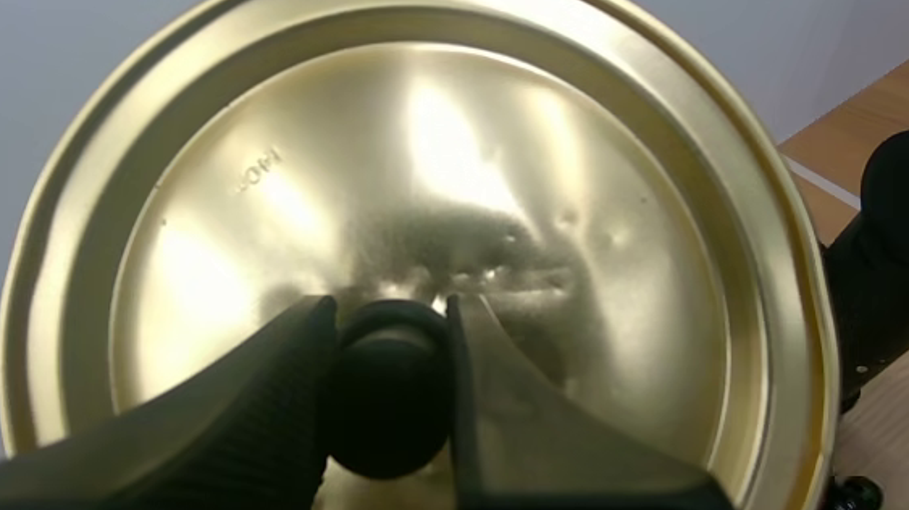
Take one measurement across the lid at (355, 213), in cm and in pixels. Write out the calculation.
Physical size ~ 16.2 cm
Opposite edges: (44, 173), (820, 274)
Apparent size = sqrt((820 - 44)**2 + (274 - 173)**2) = 783 px
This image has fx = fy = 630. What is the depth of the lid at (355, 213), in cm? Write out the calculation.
Depth = focal length * physical size / apparent size = 630 * 16.2 / 783 = 13.0 cm
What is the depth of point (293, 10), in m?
0.133
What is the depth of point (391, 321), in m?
0.118
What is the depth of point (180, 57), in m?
0.133
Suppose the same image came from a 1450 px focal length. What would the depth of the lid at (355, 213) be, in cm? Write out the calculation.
Depth = focal length * physical size / apparent size = 1450 * 16.2 / 783 = 30.0 cm
